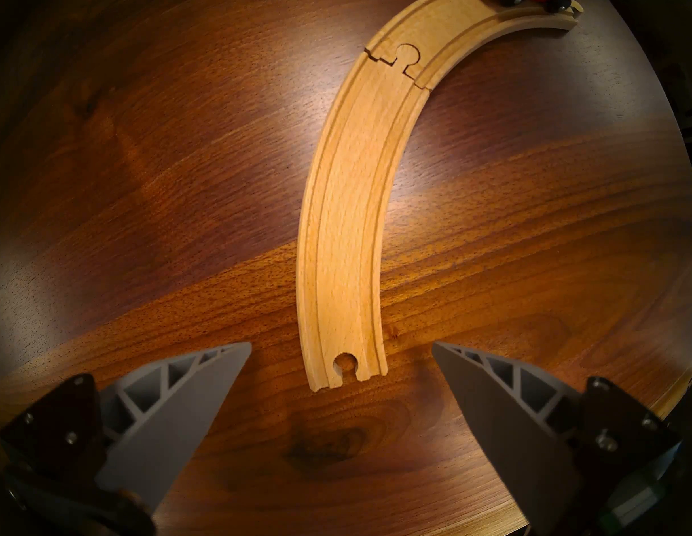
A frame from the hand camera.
Which of the point at (409, 527) and the peg-and-socket joint at pixel (404, 59) is at the greater distance from the camera?
point at (409, 527)
I'd like the distance from the camera to the point at (543, 125). Measure in centimetres. Just the number.
14.2
In this image, is the point at (169, 190) over 7 cm away from the camera? Answer yes or no.
Yes.
Estimate how far from the lens the point at (72, 350) is. Measure in centimetres. Just the number.
13.7
Let me know the depth of the point at (493, 251). Measure in centimetres. Just the number.
14.5
I'd like the distance from the camera to the point at (325, 238). Measure in centimetres. Just the number.
12.9
In this picture, how far from the camera is the point at (98, 136) (centimetres)? Just the number.
13.0
